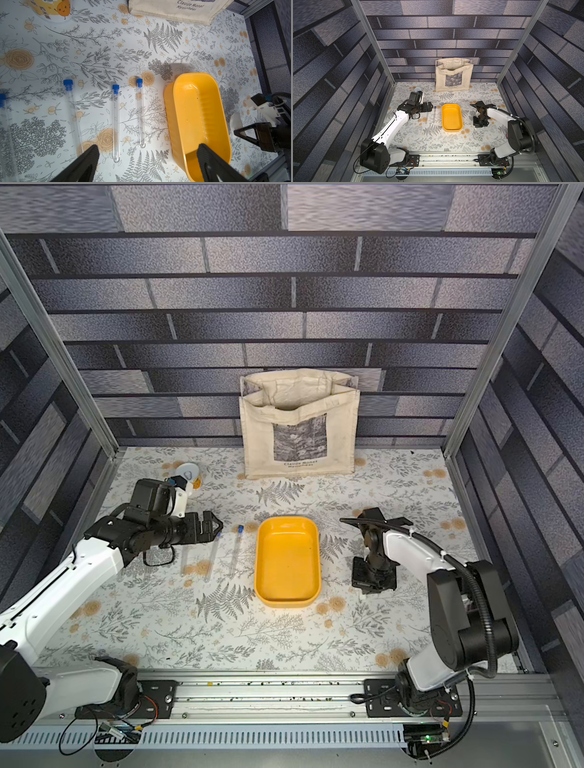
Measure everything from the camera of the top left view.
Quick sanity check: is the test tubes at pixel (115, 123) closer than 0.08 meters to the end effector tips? No
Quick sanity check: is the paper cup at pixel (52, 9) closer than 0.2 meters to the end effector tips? No
